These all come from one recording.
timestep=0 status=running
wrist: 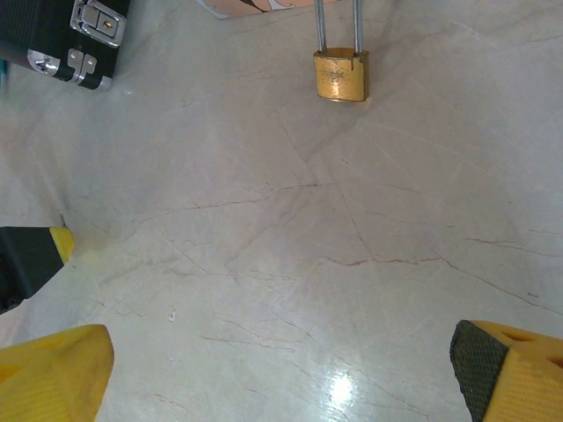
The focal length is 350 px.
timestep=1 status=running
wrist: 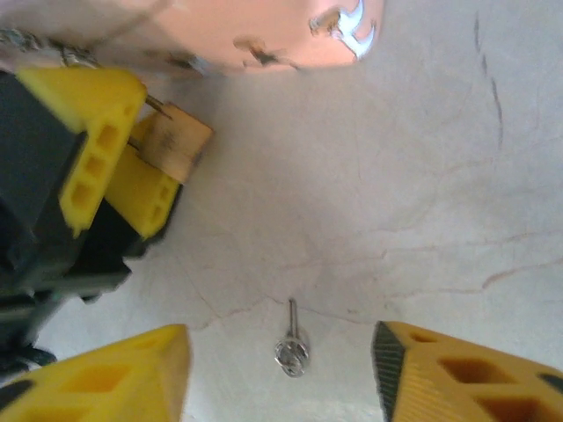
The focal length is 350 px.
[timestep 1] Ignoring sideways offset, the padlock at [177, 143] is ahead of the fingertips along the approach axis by 4.0 inches.
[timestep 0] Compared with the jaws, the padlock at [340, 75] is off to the right.
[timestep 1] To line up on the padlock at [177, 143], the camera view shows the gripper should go up.
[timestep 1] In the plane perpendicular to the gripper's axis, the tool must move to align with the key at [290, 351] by 0.2 inches right and 2.2 inches down.
